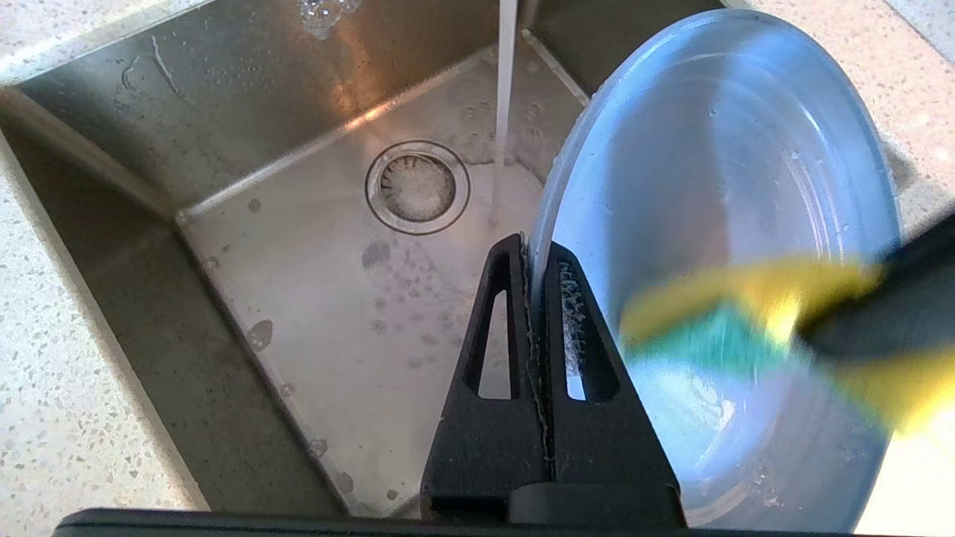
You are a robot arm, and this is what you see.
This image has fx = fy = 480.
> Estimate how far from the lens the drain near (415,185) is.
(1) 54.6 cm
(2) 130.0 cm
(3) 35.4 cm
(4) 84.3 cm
(1)
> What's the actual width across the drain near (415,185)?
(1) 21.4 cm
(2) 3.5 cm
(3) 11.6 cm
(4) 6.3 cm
(3)
